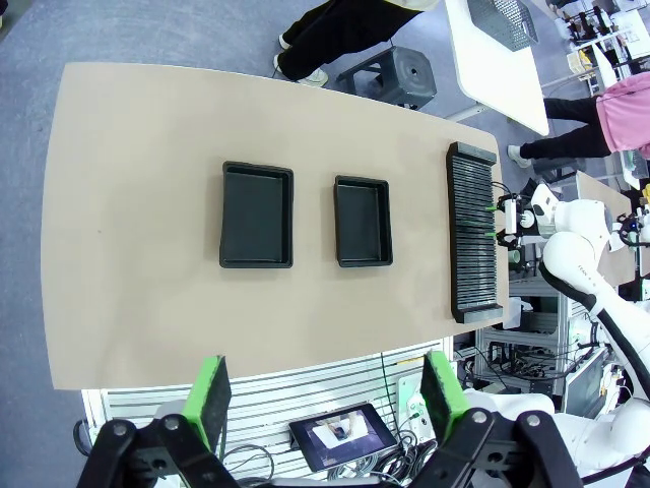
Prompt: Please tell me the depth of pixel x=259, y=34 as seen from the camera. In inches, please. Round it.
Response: Approximately 63 in.

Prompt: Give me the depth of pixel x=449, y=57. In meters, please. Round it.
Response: That's 2.33 m.

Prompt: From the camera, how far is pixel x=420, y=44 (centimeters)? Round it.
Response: I'd say 219 cm.

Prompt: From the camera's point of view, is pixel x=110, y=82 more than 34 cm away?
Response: Yes

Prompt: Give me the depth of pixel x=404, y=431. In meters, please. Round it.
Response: Somewhere near 0.97 m.

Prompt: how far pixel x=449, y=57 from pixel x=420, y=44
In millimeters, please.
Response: Roughly 288 mm.

